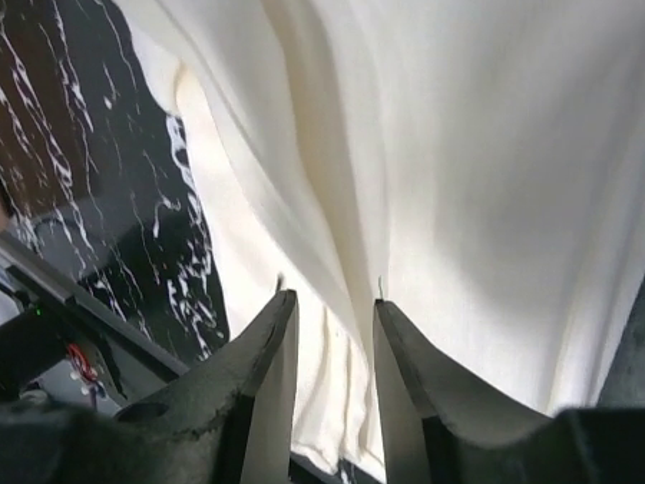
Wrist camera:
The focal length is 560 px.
camera depth of the spot at pixel (456,141) - 15.2 cm.
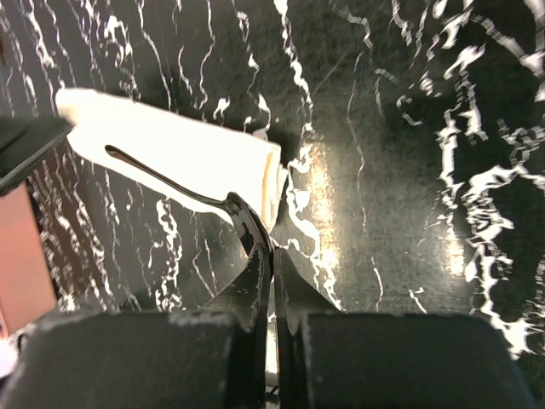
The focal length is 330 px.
camera depth of the spot at pixel (434,53) - 21.0 cm.
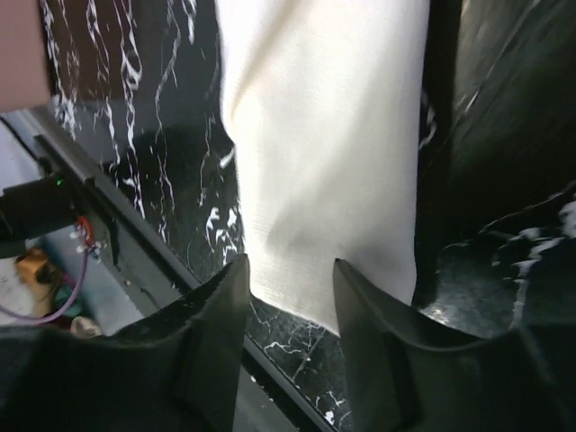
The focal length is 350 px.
camera depth of the spot at pixel (402,265) - 12.4 cm.
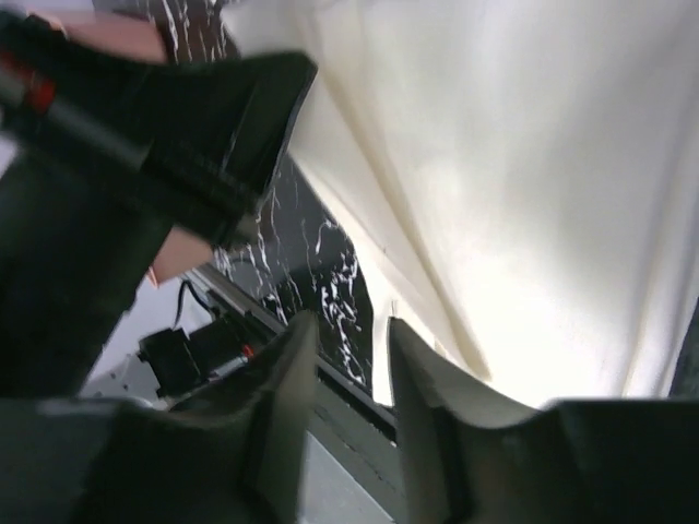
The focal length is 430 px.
camera depth of the spot at pixel (330,280) - 34.4 cm.
